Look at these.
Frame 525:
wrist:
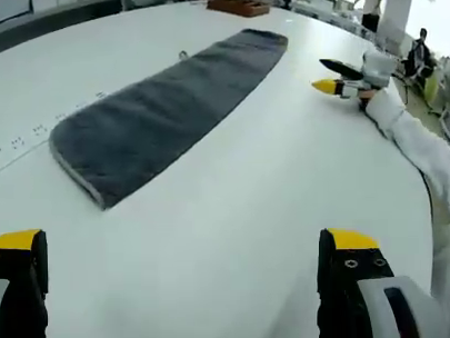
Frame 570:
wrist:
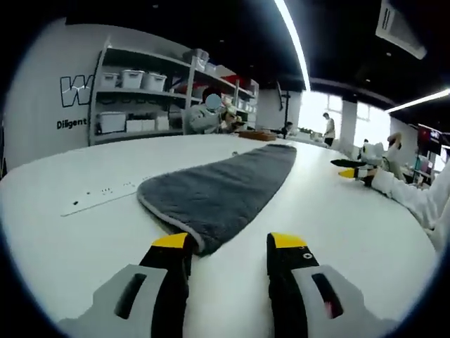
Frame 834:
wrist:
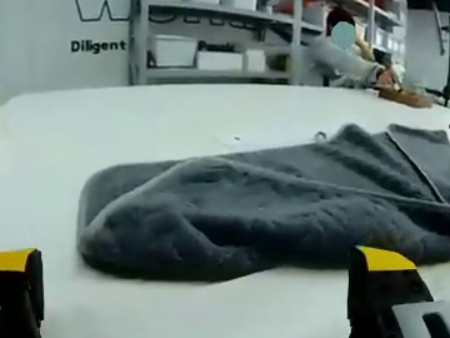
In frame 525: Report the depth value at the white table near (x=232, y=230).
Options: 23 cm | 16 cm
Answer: 23 cm
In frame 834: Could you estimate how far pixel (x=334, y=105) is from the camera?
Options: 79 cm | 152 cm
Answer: 79 cm
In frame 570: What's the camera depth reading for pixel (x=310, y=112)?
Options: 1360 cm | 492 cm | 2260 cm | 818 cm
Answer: 492 cm
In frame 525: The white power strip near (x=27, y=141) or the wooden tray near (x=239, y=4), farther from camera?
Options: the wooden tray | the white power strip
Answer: the wooden tray
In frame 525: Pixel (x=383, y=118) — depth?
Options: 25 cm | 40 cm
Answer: 40 cm
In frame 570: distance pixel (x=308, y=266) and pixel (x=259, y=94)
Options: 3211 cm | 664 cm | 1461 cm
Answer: 664 cm
